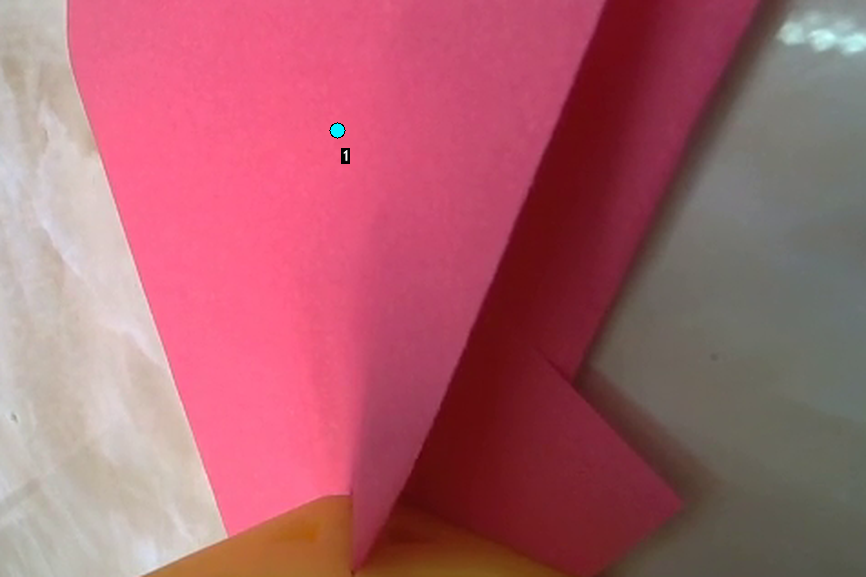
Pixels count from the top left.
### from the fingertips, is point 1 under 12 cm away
yes

